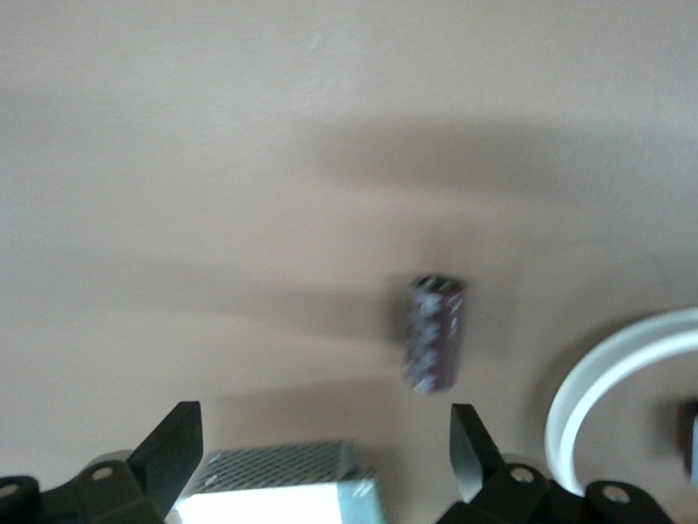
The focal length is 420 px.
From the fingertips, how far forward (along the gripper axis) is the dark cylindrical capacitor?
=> 7.8 cm
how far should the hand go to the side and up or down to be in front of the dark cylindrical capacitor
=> Right: 5.7 cm, then up: 1.5 cm
